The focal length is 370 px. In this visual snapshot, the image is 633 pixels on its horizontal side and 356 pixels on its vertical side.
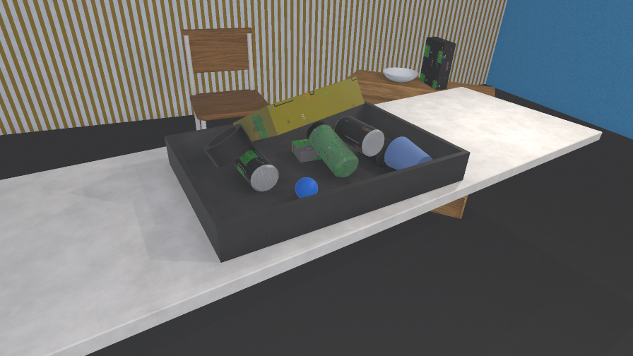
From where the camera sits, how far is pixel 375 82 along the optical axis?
1.937 meters

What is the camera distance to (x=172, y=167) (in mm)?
895

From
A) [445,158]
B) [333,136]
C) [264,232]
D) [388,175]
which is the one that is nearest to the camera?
[264,232]

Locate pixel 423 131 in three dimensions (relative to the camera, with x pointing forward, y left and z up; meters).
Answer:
(0.971, -0.277, 0.122)

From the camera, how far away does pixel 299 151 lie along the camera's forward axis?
94.5 cm

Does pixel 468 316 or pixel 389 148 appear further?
pixel 468 316

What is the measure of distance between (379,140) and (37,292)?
696 mm

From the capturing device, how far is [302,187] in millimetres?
776

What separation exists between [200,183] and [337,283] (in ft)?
3.248

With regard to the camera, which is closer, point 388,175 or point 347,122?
point 388,175

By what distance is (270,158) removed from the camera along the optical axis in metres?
0.965

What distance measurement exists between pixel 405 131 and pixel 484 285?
3.362 ft

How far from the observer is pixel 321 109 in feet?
2.232

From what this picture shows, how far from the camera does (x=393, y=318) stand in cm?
150.0

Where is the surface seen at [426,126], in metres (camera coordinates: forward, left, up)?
(1.201, -0.352, 0.166)

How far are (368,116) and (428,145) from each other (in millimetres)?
251

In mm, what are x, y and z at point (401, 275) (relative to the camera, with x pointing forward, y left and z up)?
(1712, -389, -444)

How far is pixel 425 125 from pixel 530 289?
100.4 cm

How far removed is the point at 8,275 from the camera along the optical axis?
59.6 centimetres

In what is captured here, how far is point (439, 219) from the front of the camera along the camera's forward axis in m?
2.096

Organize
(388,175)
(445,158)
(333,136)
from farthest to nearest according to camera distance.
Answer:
(333,136)
(445,158)
(388,175)

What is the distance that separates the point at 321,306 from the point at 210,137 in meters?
0.916

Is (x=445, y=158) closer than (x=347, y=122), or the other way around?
(x=445, y=158)
